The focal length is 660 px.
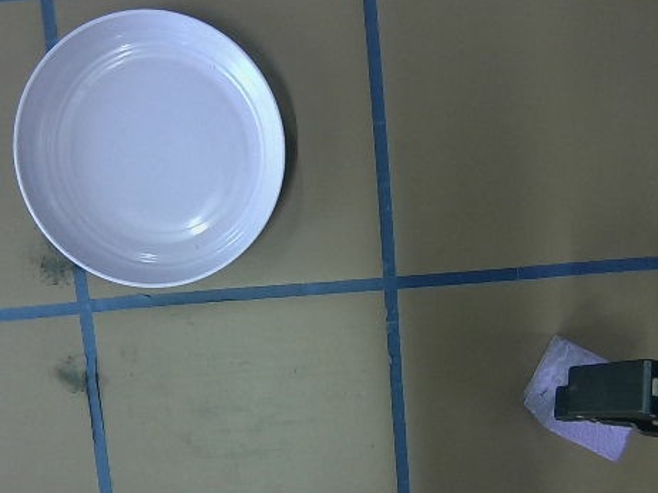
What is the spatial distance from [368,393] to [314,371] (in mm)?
46

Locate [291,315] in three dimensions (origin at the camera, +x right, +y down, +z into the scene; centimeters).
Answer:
(-2.9, 5.4, 51.2)

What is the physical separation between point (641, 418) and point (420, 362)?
0.599 feet

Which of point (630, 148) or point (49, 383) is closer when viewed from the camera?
point (630, 148)

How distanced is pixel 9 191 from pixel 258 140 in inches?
7.83

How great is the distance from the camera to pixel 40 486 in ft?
1.752

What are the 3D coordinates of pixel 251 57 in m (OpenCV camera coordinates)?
(-0.058, -0.141, 0.499)

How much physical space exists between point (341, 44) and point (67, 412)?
1.175 feet

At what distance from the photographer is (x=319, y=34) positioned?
495 millimetres

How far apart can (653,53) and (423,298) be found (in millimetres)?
247

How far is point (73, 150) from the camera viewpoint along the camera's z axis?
50.7cm

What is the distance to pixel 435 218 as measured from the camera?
500 mm

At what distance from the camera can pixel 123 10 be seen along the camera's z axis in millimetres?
503

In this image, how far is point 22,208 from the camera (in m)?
0.518

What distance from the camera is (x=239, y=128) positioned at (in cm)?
50.0

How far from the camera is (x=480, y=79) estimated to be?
1.610 feet

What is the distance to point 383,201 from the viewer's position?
0.501 meters

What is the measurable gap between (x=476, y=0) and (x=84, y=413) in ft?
1.438

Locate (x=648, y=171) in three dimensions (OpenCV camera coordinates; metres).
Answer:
(0.239, -0.056, 0.488)
